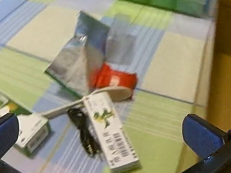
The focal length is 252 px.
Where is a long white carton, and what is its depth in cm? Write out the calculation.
Pixel: (112, 135)
Opposite edges: (97, 137), (123, 127)
Apparent span = √((123 - 97)² + (137 - 127)²) = 28 px
True span ≈ 3.7 cm
Depth = focal length × true span / apparent span = 252 × 3.7 / 28 = 33.3 cm
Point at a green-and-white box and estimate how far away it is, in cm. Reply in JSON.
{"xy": [29, 128], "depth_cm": 31.7}
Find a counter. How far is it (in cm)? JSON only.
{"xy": [21, 38], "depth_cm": 50.5}
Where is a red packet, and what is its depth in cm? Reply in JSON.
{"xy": [114, 79], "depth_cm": 40.0}
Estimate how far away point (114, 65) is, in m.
0.448
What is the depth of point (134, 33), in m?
0.512
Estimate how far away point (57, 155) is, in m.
0.320
